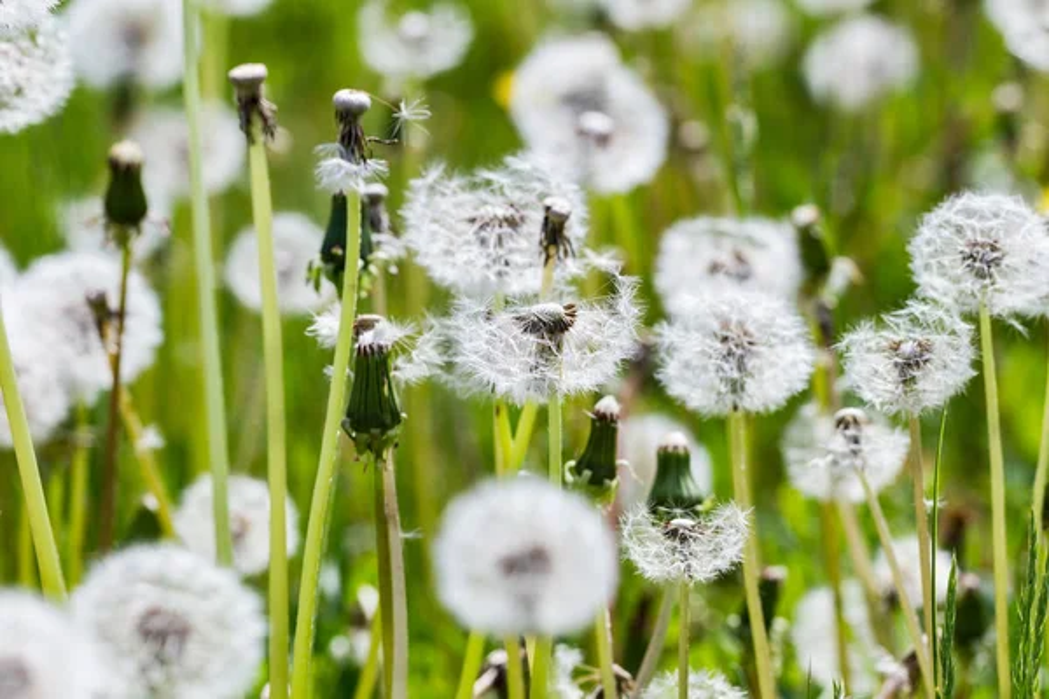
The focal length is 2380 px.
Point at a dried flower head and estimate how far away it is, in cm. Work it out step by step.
Pixel: (541, 345)
Endpoints: (448, 359), (637, 331)
Size in the image = √((637 − 448)² + (359 − 331)²) = 191 px
Actual size ≈ 4.7 cm
Distance = focal length × actual size / size in the image = 2380 × 4.7 / 191 = 58.6 cm
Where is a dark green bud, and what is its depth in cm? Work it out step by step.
Pixel: (373, 390)
Endpoints: (369, 315), (376, 456)
Size in the image = √((376 − 369)² + (456 − 315)²) = 141 px
Actual size ≈ 3.4 cm
Distance = focal length × actual size / size in the image = 2380 × 3.4 / 141 = 57.4 cm
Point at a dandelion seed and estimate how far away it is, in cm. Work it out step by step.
Pixel: (525, 560)
Endpoints: (434, 547), (616, 572)
Size in the image = √((616 − 434)² + (572 − 547)²) = 184 px
Actual size ≈ 3.9 cm
Distance = focal length × actual size / size in the image = 2380 × 3.9 / 184 = 50.4 cm
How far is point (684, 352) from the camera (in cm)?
63.0
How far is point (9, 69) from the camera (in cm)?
65.1
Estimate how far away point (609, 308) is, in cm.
59.9
